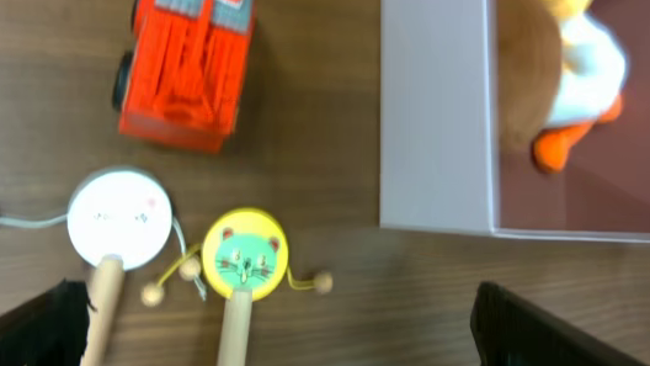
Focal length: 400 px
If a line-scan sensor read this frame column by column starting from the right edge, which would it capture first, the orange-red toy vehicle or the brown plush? the brown plush
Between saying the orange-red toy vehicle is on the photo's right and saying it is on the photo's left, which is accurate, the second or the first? the second
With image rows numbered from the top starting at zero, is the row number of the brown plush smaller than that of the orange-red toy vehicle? yes
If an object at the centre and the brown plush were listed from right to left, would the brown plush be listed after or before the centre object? before
